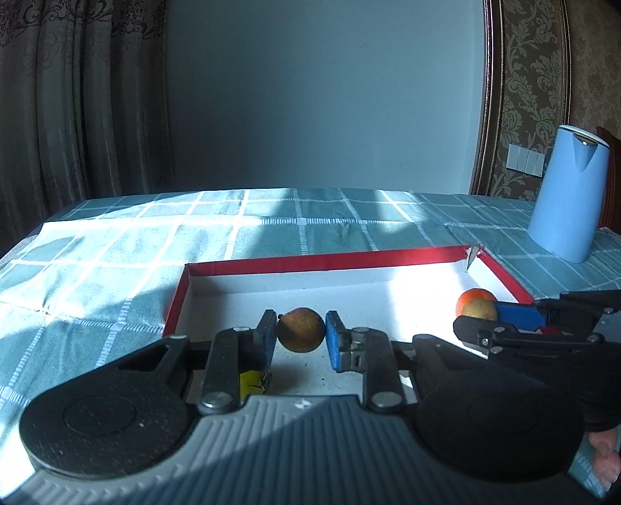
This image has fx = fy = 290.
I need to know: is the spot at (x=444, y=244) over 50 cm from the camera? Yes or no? No
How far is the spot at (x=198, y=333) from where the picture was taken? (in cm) 22.0 cm
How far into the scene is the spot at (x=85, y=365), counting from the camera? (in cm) 17.1 cm
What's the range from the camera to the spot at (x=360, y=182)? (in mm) 1057 mm
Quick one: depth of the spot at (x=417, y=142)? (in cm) 93.8 cm
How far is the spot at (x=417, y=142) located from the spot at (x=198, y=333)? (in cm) 98.2 cm
